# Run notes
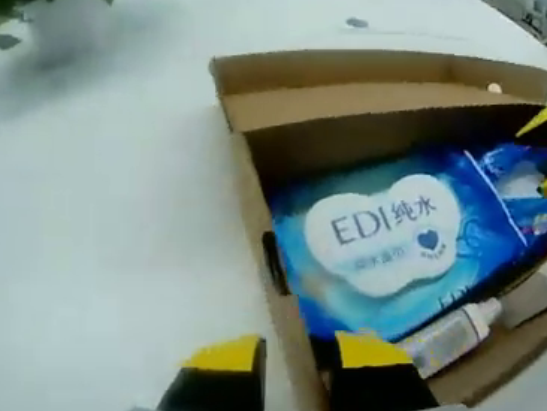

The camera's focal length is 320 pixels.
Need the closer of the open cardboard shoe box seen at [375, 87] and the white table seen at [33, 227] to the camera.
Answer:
the white table
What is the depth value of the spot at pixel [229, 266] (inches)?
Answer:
approx. 8.4 inches
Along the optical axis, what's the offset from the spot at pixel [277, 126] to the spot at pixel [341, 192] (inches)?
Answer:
approx. 1.6 inches
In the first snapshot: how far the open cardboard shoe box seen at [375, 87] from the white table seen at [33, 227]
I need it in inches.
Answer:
approx. 14.4 inches
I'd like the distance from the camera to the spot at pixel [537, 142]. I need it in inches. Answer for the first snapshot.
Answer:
approx. 6.9 inches
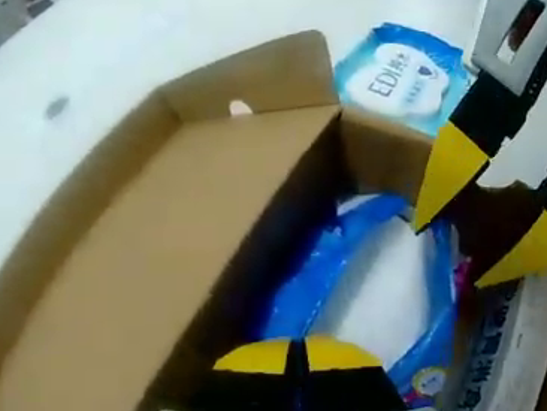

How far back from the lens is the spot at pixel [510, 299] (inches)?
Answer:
approx. 4.6 inches
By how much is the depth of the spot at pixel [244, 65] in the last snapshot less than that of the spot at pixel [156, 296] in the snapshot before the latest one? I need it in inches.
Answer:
1.2 inches
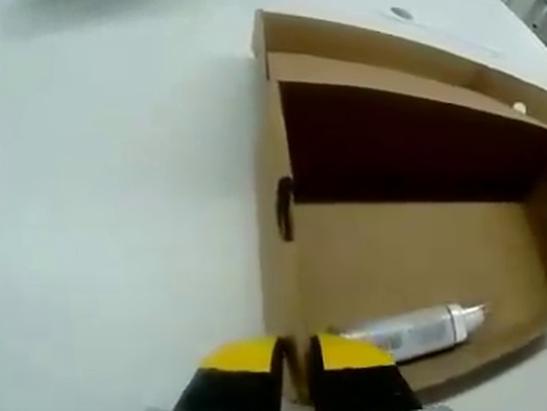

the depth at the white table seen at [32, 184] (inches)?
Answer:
approx. 7.9 inches
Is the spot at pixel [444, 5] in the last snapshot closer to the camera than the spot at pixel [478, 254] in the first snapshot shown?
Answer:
nope
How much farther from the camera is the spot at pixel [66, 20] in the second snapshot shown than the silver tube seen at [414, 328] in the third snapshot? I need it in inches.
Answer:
12.7 inches
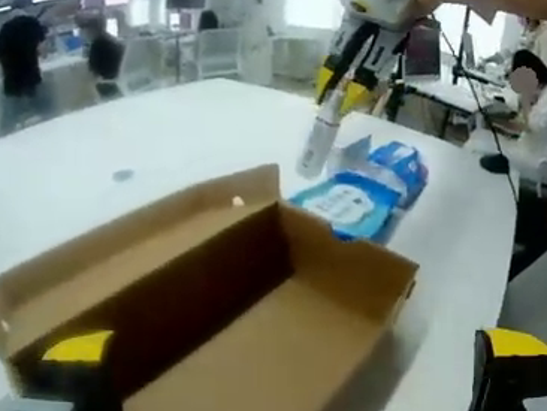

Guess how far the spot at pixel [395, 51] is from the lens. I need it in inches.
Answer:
approx. 12.5 inches
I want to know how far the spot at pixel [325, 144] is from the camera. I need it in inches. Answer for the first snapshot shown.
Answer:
approx. 7.3 inches
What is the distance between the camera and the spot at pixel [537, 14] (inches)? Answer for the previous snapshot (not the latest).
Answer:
approx. 96.0 inches
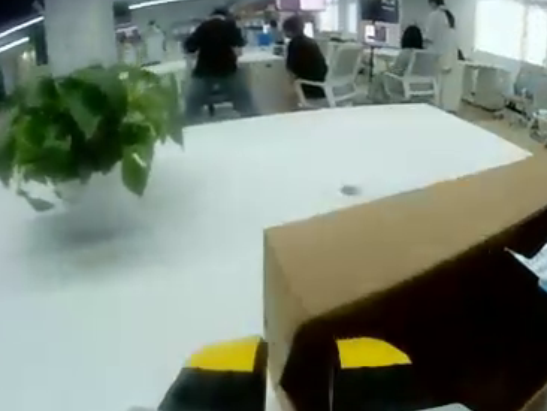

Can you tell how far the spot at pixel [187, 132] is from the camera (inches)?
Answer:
approx. 38.8 inches
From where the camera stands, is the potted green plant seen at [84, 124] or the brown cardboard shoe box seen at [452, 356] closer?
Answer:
the brown cardboard shoe box
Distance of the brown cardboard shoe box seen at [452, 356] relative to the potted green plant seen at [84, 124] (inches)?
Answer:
approx. 20.5 inches
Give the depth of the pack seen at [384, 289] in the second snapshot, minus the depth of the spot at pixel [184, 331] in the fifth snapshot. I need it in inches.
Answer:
-8.1 inches
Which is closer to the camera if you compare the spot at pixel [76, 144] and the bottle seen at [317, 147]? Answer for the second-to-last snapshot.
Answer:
the bottle seen at [317, 147]
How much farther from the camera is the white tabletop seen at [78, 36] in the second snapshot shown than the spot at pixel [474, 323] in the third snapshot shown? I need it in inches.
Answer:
9.6 inches
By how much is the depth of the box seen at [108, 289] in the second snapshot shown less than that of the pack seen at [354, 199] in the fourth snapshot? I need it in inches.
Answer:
11.4 inches
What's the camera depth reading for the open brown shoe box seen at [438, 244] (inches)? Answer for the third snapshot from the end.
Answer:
approx. 8.4 inches
